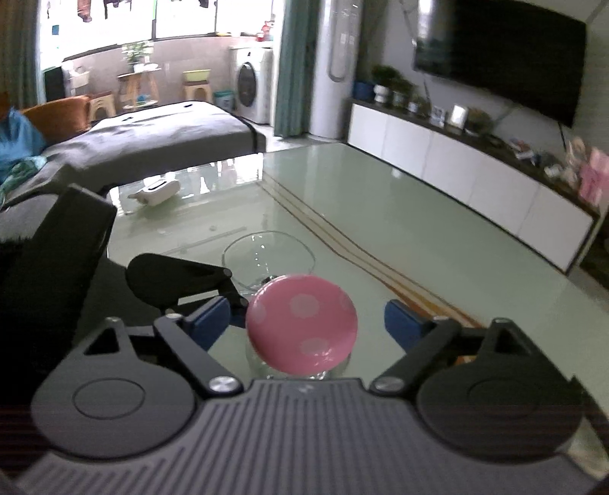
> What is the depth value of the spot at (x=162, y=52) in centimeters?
269.0 centimeters
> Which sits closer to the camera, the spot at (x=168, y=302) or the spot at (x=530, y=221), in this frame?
The spot at (x=168, y=302)
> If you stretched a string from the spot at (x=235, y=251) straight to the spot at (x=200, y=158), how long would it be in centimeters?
82.1 centimeters
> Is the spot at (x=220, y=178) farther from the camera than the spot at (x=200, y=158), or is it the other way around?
The spot at (x=200, y=158)
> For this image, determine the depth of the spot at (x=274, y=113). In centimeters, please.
281.2 centimeters
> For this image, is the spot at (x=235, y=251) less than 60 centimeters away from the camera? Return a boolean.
True
